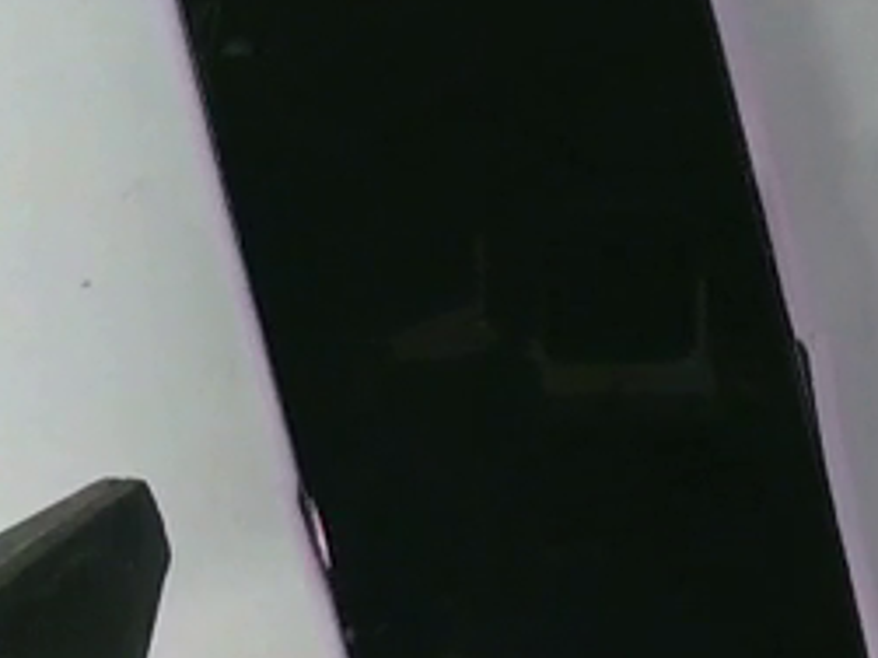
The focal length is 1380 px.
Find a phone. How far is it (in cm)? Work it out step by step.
Location: (515, 309)
Edges: (280, 405), (779, 280)
Size in the image = √((779 − 280)² + (405 − 280)²) = 514 px
Real size ≈ 7.3 cm
Depth = focal length × real size ÷ size in the image = 1380 × 7.3 ÷ 514 = 19.6 cm
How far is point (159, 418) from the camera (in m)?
0.21
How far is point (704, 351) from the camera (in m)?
0.19
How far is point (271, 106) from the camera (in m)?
0.20
